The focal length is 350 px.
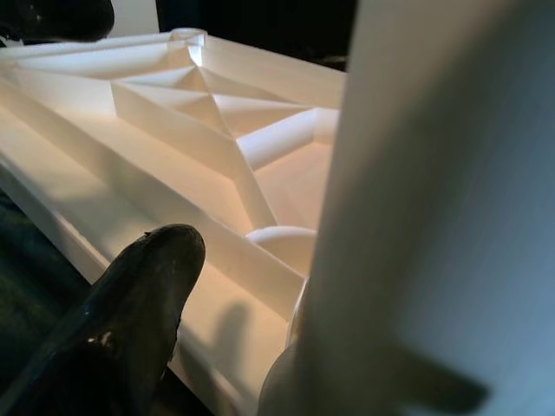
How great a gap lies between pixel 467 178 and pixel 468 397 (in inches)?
2.03

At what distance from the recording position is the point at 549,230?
74mm

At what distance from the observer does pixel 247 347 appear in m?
0.128

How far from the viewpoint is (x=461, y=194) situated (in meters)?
0.084

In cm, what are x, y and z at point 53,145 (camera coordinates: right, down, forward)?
(-15.0, -3.9, 23.4)

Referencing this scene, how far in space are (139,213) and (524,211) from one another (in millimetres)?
175

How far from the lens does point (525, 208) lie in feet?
0.250

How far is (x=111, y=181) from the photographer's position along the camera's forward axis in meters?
0.207

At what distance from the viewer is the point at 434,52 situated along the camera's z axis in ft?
0.303

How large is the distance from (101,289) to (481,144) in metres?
0.088

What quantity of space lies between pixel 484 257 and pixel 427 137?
0.107 feet

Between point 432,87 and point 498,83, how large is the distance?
0.62 inches

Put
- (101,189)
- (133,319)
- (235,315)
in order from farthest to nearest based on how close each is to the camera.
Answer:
(101,189) → (235,315) → (133,319)

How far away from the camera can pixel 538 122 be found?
0.246 ft

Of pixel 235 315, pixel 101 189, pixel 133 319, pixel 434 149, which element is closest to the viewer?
pixel 133 319

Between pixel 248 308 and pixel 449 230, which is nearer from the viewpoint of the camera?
pixel 449 230

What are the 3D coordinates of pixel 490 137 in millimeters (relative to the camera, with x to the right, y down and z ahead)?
(49, -15, 80)

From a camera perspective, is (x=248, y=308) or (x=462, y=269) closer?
(x=462, y=269)

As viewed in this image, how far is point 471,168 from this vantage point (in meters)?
0.083

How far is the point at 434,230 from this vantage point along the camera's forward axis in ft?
0.290

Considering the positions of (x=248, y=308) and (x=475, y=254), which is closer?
(x=475, y=254)

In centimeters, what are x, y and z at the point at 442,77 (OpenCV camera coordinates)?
(4.3, -3.3, 9.0)
